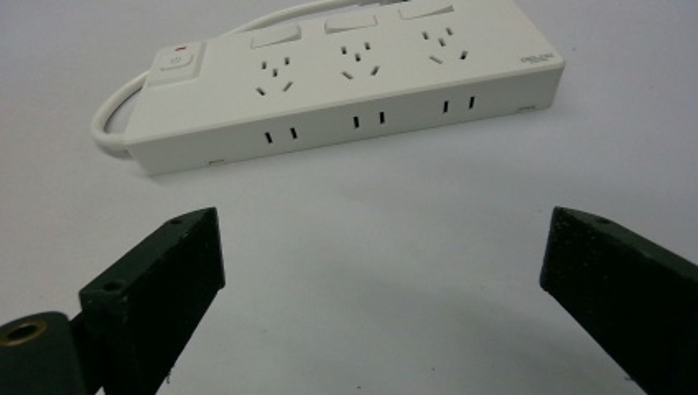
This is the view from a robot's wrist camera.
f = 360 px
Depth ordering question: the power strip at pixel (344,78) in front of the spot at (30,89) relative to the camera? Yes.
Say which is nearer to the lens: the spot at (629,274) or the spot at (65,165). The spot at (629,274).
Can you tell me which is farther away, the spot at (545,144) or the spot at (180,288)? The spot at (545,144).
